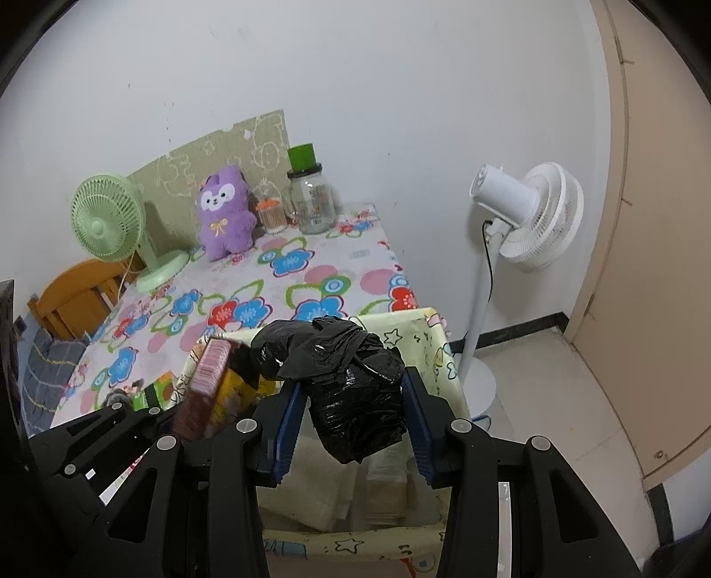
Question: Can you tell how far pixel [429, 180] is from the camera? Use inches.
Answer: 25.0 inches.

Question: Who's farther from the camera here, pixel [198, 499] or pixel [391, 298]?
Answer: Pixel [391, 298].

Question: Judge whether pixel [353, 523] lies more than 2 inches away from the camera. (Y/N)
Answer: Y.

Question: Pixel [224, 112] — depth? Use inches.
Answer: 18.6 inches.

